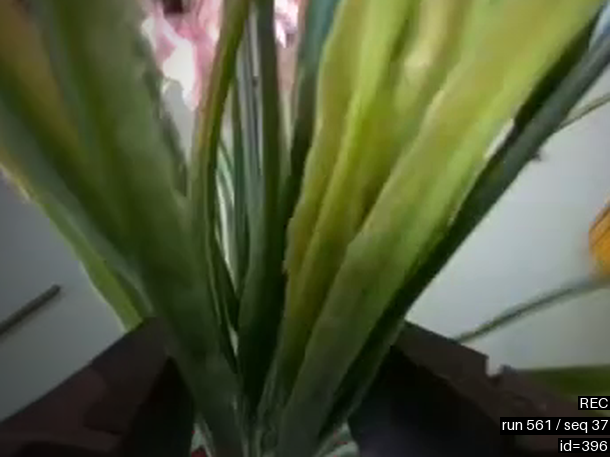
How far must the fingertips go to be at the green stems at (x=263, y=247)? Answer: 3.1 cm away.
